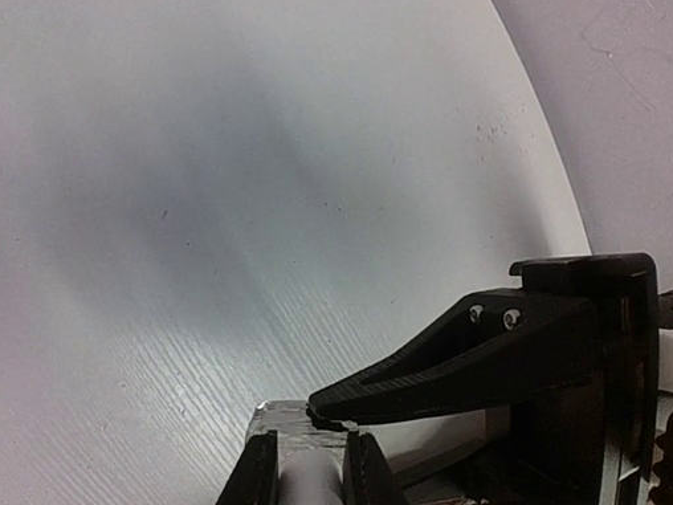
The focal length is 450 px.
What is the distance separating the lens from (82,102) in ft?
0.797

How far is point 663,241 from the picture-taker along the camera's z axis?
0.526 metres

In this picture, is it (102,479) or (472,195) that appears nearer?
(102,479)

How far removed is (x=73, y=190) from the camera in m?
0.240

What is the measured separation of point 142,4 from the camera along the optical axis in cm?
26.3

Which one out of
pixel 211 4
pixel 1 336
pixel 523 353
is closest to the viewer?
pixel 523 353

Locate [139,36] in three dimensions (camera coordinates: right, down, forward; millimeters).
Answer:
(-134, -146, 263)

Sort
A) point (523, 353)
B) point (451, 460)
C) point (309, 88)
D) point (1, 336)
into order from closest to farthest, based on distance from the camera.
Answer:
point (523, 353) < point (451, 460) < point (1, 336) < point (309, 88)

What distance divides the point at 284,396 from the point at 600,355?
24.6 cm

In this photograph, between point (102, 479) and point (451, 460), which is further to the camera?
point (102, 479)

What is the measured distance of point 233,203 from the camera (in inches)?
11.79

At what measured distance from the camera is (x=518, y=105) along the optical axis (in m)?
0.501

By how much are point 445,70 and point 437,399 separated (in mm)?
398

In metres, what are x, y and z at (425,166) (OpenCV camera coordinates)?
(0.082, -0.078, 0.403)

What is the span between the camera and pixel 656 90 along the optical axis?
1.424 ft

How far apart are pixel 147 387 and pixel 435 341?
19.8 centimetres

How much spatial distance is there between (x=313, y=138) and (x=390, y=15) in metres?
0.166

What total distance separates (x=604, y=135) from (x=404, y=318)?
0.389 metres

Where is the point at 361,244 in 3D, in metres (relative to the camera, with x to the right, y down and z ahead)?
(0.019, -0.006, 0.357)

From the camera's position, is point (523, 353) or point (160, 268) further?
point (160, 268)

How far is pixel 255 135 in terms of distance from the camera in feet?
1.016

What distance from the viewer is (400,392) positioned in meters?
0.114

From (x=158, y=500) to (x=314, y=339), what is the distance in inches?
6.42
